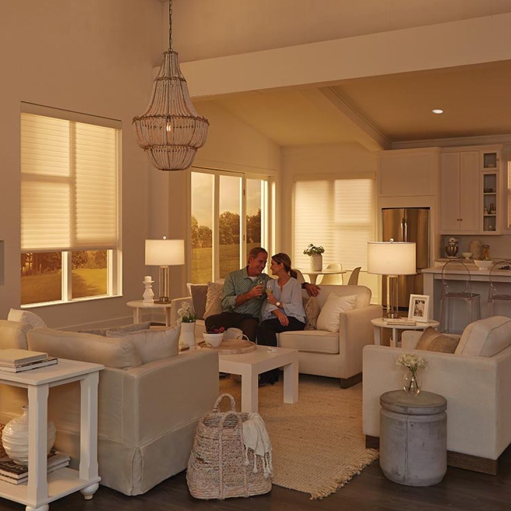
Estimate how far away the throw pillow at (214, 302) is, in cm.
634.0
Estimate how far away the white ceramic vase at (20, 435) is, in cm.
324.2
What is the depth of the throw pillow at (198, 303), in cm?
676.2
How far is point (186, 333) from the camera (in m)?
5.03
